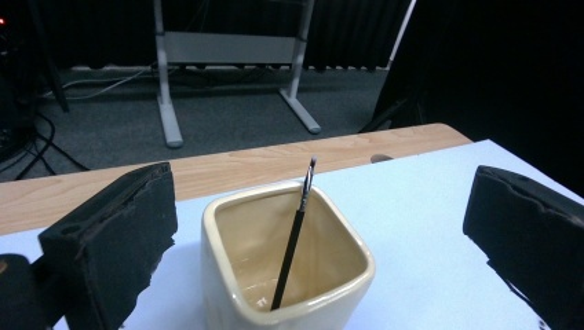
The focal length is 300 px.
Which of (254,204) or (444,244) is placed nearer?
(254,204)

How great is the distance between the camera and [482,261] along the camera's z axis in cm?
32.7

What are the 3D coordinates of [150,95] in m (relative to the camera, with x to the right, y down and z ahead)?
(-0.801, -0.397, 1.690)

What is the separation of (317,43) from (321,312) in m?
2.297

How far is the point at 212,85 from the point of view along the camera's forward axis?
6.300 feet

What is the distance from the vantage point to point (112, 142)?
4.391ft

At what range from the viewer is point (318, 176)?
1.289ft

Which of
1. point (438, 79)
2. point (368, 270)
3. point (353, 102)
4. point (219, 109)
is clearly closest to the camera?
point (368, 270)

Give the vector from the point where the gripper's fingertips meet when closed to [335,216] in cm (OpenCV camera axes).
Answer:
(1.8, 2.5, 7.5)

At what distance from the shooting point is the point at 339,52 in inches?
92.50

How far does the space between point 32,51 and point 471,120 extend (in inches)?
76.39

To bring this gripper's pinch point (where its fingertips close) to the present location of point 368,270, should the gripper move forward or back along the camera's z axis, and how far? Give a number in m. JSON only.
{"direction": "forward", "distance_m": 0.046}

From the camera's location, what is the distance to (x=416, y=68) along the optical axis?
1.388 meters

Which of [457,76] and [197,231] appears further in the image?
[457,76]

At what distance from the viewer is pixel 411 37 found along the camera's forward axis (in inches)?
52.60

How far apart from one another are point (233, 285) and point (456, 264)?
27.6cm

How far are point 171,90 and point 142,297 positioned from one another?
175.4 centimetres

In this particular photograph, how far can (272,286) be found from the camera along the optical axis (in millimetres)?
254

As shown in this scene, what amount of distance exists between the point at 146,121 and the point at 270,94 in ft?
2.585

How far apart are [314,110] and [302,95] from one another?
0.646 ft

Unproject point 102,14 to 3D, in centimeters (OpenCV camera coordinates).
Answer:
(-104.7, -83.6, 163.8)

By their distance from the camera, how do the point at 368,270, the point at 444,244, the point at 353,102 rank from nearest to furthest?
the point at 368,270
the point at 444,244
the point at 353,102

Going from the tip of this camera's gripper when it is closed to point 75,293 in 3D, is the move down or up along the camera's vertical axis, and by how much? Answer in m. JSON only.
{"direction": "down", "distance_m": 0.017}

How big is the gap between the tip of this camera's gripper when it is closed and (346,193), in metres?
0.271

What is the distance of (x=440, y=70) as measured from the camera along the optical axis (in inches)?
52.12

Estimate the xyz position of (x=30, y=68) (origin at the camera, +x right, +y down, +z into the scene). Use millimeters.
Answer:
(-1189, -444, 1352)

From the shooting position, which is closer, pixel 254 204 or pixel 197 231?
pixel 254 204
